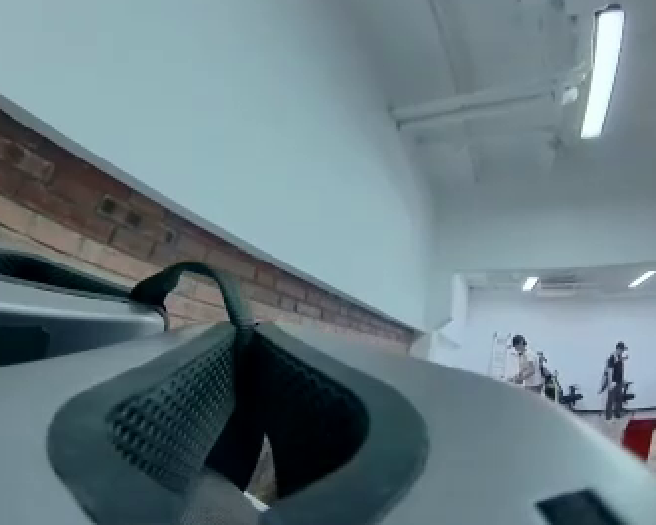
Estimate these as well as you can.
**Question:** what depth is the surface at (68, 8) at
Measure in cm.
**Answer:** 29.6 cm.

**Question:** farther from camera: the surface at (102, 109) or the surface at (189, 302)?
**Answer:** The surface at (189, 302).

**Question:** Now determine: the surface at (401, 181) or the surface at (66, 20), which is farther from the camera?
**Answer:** The surface at (401, 181).

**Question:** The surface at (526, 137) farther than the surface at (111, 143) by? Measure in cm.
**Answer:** 198.8 cm.

